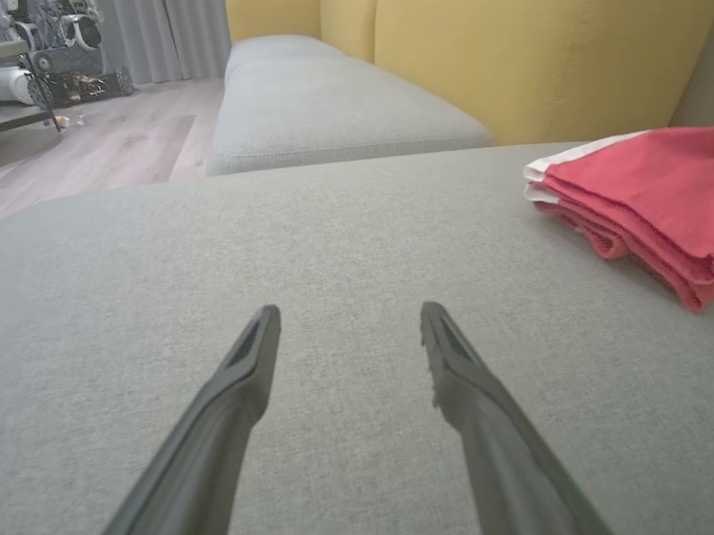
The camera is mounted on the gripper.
Prompt: How far does the surface at <264, 327> sit from the surface at <609, 418>?
Response: 197 mm

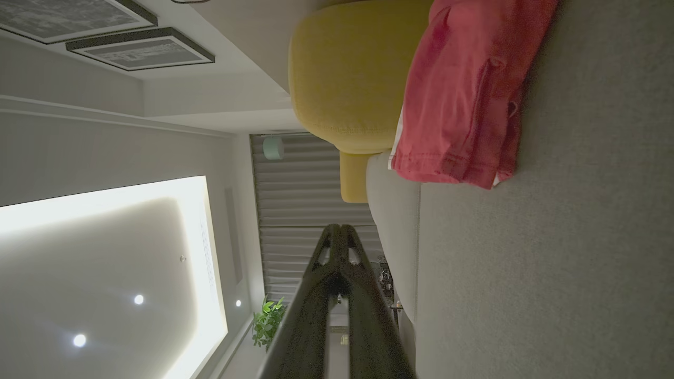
Prompt: How far does the surface at <203, 178> sit from the surface at <260, 280>?
Response: 2022 mm

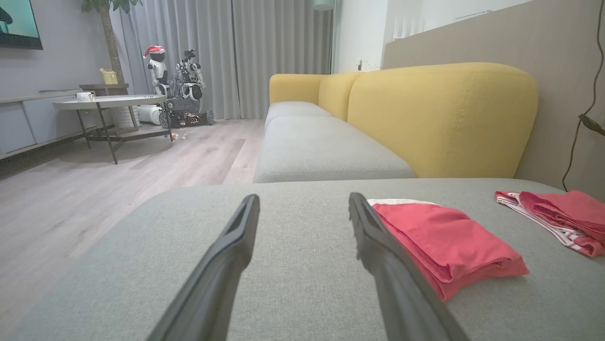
Prompt: How far does the surface at <403, 293> sit from the surface at <137, 26>?
Response: 4462 mm

